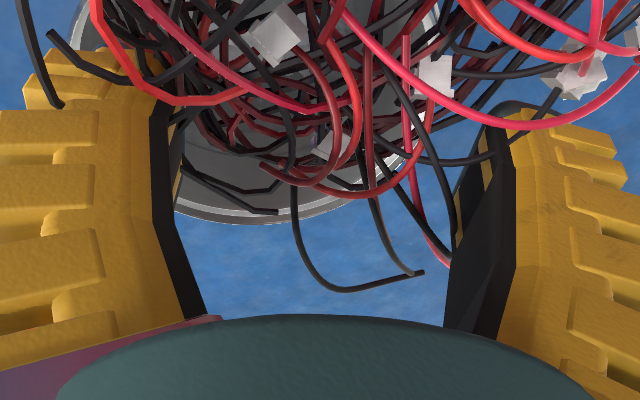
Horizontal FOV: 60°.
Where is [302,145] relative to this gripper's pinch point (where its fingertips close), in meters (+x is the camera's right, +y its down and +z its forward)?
(-0.020, -0.047, 0.447)

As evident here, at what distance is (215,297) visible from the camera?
103.9 cm

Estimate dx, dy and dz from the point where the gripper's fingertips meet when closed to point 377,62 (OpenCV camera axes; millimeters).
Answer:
(9, -17, -14)

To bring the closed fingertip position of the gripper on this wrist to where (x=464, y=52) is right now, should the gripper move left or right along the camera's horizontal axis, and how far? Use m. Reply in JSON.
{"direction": "right", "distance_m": 0.026}

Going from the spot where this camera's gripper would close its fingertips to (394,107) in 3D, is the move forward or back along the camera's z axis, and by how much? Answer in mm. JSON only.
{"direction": "forward", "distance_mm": 377}

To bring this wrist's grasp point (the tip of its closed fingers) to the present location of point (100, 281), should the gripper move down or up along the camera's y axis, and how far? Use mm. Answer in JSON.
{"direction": "down", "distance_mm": 18}

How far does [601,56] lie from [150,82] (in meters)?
0.085

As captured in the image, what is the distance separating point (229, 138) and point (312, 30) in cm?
3.2

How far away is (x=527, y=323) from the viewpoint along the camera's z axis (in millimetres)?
73

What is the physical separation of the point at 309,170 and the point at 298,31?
3.5cm

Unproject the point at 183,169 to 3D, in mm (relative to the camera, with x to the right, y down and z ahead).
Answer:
(-30, -7, 120)

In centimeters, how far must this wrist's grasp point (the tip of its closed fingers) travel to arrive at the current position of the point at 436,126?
2.5

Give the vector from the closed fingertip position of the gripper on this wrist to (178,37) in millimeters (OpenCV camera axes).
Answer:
(-22, -15, -40)

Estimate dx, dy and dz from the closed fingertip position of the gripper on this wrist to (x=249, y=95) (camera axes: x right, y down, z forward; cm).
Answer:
(-1.5, -1.2, -1.2)

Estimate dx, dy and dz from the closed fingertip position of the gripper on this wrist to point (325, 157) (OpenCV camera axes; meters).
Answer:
(0.000, -0.001, 0.006)

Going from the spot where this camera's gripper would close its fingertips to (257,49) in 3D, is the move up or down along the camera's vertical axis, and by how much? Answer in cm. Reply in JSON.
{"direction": "up", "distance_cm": 1.8}

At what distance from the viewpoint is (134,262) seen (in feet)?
0.227

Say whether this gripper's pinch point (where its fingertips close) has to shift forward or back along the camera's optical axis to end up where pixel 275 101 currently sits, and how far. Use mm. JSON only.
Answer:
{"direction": "back", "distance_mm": 18}

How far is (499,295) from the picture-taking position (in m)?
0.078

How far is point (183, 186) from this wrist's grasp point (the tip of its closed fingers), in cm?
40.8
